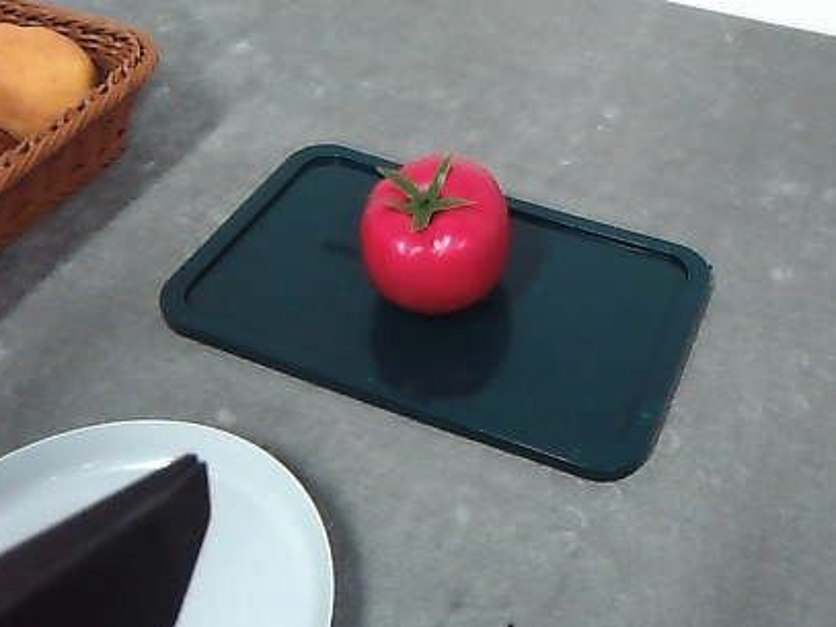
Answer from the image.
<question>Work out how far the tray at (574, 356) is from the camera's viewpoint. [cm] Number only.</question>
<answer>47.8</answer>
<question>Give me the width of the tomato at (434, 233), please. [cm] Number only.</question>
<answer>7.5</answer>
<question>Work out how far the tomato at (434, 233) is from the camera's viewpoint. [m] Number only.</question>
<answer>0.455</answer>
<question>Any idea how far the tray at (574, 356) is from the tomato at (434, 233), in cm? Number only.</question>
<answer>9.7</answer>
